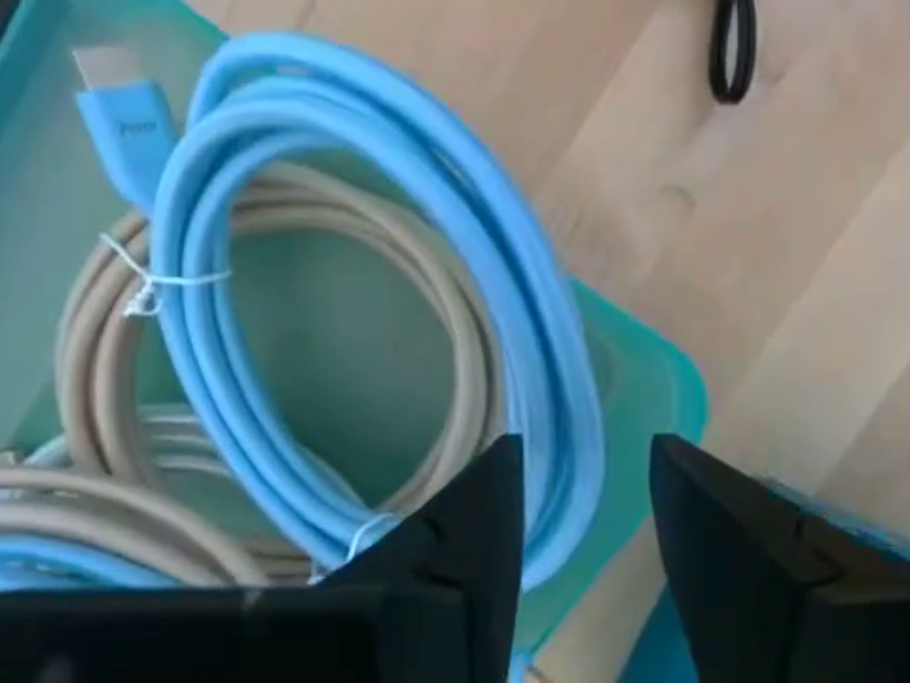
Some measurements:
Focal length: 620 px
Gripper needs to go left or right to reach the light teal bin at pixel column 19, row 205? left
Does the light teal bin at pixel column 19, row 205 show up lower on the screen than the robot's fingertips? no
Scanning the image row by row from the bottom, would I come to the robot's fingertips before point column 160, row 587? no
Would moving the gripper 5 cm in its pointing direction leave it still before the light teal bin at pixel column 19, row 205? yes
